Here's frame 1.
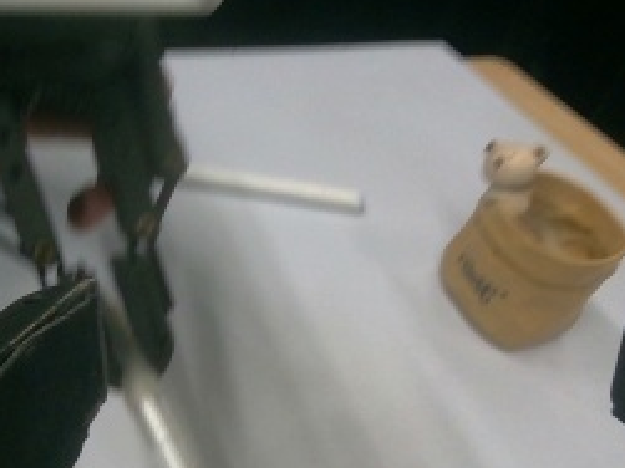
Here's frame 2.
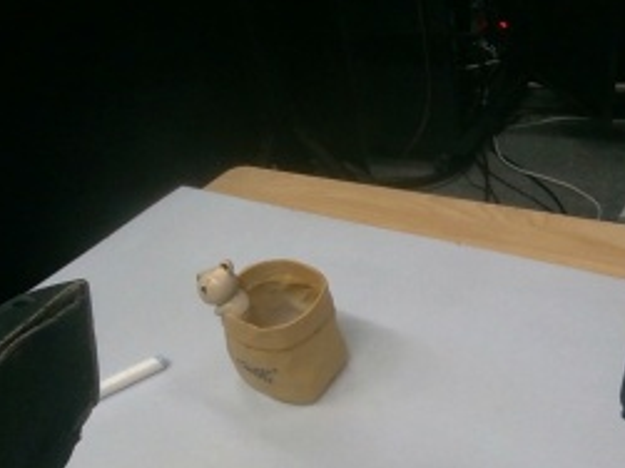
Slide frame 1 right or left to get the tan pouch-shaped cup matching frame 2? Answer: left
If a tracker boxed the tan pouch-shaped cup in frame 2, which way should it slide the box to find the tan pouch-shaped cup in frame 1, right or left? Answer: right
